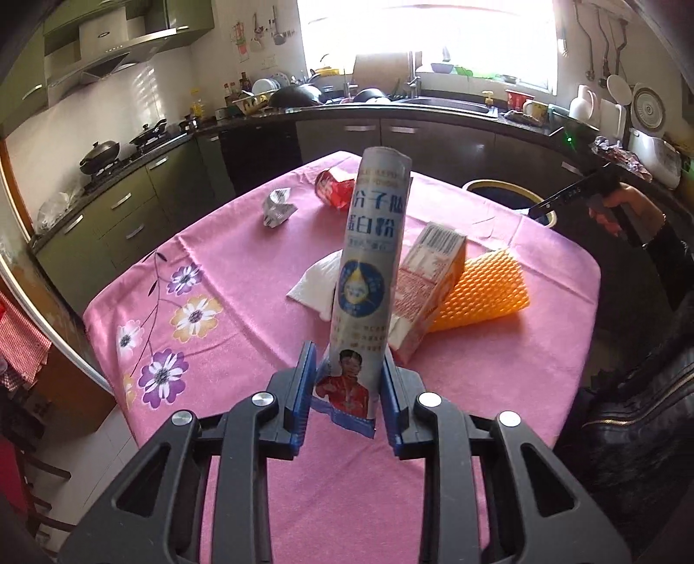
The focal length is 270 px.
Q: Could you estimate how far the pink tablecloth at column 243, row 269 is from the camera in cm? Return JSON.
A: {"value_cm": 33}
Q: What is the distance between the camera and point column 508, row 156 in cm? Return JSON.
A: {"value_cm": 67}
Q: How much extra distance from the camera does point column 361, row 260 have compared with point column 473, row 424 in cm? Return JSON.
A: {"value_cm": 2}
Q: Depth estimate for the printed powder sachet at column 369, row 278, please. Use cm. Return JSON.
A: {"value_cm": 9}
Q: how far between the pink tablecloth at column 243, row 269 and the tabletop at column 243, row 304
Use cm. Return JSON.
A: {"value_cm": 6}
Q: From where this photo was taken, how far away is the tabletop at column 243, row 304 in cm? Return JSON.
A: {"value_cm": 29}
